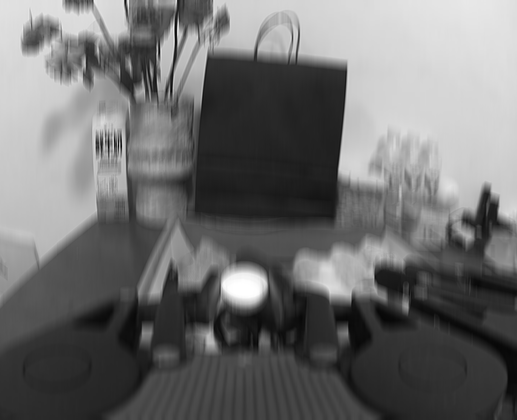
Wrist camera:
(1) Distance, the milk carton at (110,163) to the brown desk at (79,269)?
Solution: ~9.4 inches
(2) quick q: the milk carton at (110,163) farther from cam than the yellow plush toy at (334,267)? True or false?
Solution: True
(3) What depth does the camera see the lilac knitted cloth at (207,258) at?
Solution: It's about 11.6 inches away.
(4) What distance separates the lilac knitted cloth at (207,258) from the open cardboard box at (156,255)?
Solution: approx 2.4 inches
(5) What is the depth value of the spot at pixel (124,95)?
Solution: Looks like 20.6 inches.
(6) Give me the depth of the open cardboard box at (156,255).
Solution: Approximately 10.1 inches.
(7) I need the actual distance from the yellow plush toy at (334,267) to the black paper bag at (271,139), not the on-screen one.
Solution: 10.3 inches or so.
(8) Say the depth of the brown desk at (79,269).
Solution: 12.8 inches.
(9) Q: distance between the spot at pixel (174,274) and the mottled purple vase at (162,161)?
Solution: Looks like 9.6 inches.
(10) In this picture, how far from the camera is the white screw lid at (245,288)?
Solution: It's about 5.4 inches away.
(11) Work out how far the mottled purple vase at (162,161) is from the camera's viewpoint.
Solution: About 17.8 inches from the camera.
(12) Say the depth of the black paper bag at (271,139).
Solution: 18.2 inches, roughly.
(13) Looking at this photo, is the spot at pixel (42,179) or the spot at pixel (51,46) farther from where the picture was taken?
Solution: The spot at pixel (42,179) is farther.
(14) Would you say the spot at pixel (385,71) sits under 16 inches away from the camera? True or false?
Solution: False
